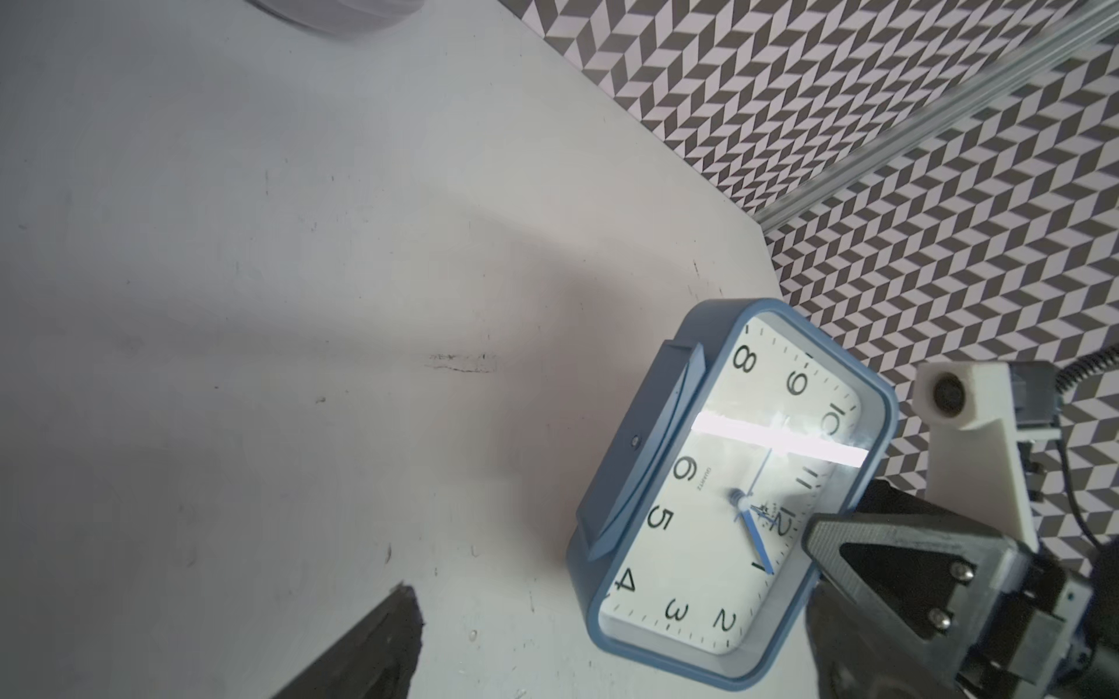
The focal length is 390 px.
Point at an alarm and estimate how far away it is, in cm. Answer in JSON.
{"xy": [759, 423], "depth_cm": 18.0}
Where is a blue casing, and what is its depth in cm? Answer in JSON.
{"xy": [678, 382], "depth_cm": 15.7}
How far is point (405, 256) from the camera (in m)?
0.202
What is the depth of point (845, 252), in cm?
68.4
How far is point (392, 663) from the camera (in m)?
0.080
